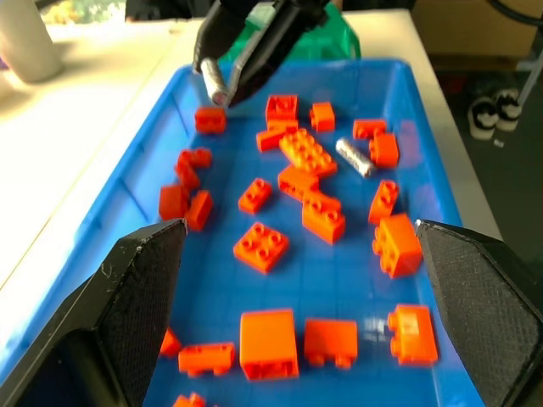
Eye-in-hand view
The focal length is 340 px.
At what distance from the camera does point x=143, y=80 appear (centimeters)?
46.7 cm
depth of point x=145, y=323
Measure in centimeters.
6.9 cm
Work out how far point x=271, y=387 is from point x=68, y=263. Measure in centimeters.
13.3 cm
